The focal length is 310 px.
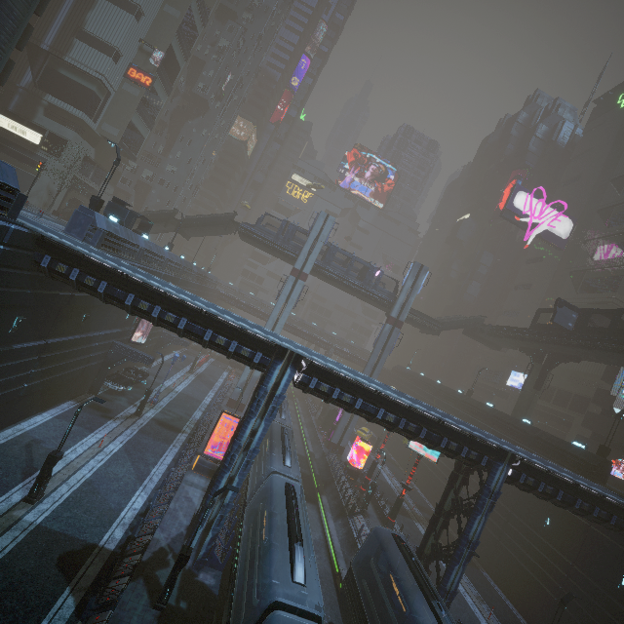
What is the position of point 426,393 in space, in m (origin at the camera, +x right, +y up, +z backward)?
(18.43, -13.10, -50.19)

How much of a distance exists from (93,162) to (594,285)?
77.0 metres

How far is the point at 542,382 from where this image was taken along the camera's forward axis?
36.5 meters

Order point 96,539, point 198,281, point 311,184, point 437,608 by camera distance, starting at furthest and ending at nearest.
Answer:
point 311,184, point 198,281, point 96,539, point 437,608

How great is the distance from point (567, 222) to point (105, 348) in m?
74.1

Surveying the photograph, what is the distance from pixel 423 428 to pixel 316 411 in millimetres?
37925

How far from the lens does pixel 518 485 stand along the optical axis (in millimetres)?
18109

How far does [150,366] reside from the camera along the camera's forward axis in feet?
128

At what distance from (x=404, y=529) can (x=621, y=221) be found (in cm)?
5766

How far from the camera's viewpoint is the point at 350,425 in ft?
133

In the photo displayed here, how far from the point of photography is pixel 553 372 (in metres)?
48.4

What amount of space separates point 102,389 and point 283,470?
19021mm

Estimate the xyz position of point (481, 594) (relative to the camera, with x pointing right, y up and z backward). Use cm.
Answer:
(1359, -2267, -2506)

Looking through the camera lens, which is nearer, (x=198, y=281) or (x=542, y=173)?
(x=198, y=281)

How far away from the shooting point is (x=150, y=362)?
27.3 meters

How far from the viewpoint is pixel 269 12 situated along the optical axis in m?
60.3

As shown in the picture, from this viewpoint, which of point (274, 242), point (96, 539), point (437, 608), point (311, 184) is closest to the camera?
point (437, 608)

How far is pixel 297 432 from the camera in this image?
4475 centimetres

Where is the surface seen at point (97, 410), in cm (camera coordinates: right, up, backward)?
(-1714, -792, -2498)

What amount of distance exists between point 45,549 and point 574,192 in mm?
86264

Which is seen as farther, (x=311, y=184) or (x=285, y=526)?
(x=311, y=184)

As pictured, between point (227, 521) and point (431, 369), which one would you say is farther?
point (431, 369)

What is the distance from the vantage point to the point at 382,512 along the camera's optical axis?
96.4 ft
